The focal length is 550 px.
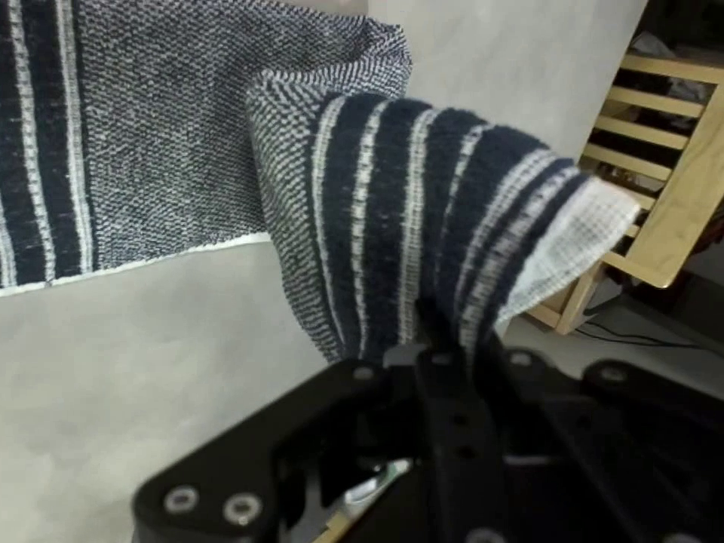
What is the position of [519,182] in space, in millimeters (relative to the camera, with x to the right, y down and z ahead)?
(41, -23, 145)

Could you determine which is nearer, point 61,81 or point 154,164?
point 61,81

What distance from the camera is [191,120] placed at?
1.016 ft

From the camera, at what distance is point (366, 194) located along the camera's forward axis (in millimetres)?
168

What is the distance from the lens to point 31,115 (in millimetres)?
253

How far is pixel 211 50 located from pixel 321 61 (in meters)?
0.081

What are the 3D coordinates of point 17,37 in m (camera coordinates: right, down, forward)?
(-0.147, -0.100, 0.234)

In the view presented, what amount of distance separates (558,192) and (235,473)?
0.336 feet

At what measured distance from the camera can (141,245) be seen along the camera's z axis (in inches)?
12.91

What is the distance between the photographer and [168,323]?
38.9 cm

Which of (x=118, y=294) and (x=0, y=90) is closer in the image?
(x=0, y=90)

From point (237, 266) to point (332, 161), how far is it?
253 mm

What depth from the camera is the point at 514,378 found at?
0.121 metres

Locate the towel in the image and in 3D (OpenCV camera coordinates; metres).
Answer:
[170, 136], at (-0.107, -0.075, 0.306)

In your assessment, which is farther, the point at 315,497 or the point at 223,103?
the point at 223,103

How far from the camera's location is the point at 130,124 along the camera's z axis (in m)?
0.287

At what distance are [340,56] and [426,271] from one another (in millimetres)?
248

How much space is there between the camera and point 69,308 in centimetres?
32.8
